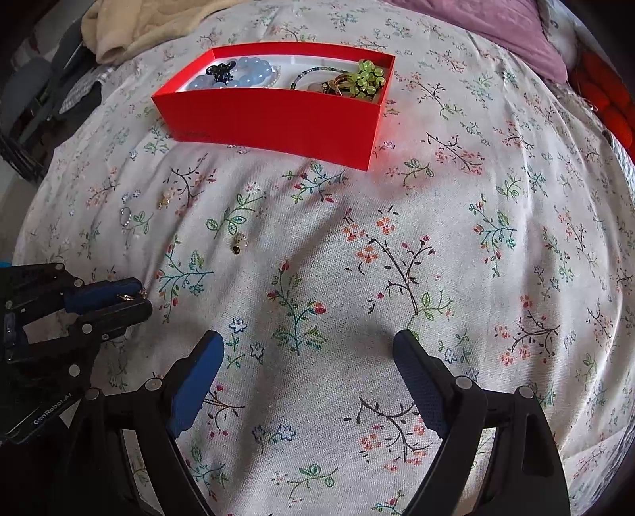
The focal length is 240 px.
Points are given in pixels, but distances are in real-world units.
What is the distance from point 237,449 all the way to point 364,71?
0.23 m

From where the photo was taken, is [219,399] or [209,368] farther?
[219,399]

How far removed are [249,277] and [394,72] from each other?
0.858 feet

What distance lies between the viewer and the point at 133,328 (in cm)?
12.9

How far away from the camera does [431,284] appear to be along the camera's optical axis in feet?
0.42

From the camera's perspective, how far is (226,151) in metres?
0.17

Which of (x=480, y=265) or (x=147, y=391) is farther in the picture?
(x=480, y=265)

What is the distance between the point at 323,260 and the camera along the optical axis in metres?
0.14

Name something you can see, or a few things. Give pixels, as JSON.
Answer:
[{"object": "purple pillow", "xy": [495, 24]}, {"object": "beige blanket", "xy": [151, 24]}]

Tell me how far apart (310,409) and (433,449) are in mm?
75

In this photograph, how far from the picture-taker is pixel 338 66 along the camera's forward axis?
151mm

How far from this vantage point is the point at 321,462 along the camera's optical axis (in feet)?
0.32

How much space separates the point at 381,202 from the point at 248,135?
10.9cm

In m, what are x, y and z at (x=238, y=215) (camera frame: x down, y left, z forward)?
(-0.034, 0.047, 0.153)

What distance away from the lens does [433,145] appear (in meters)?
0.16

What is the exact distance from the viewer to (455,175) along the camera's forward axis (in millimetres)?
146

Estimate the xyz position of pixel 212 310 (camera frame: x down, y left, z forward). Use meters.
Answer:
(0.026, 0.058, 0.135)

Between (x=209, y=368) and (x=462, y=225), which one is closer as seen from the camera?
(x=209, y=368)
